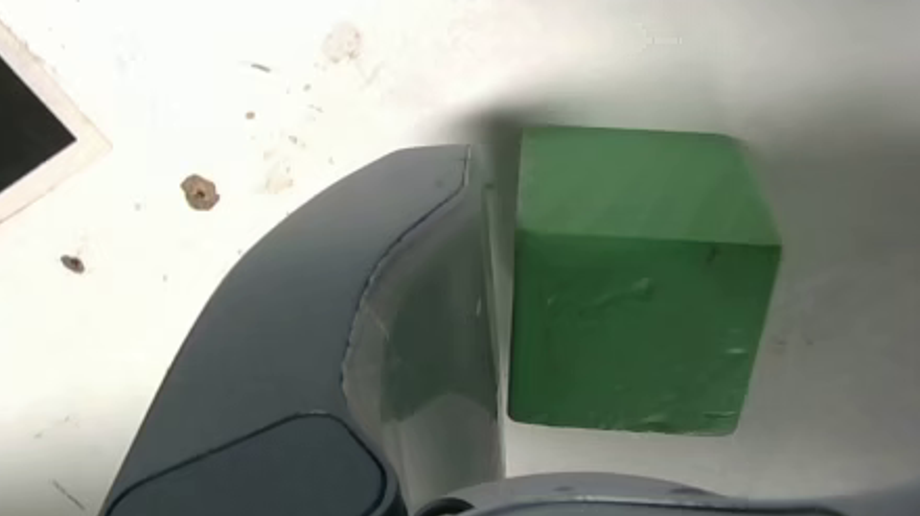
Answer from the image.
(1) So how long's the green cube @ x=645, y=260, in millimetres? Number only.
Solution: 54
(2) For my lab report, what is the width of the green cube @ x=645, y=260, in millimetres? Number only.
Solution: 38
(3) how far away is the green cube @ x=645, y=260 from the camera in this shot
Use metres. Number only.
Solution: 0.12
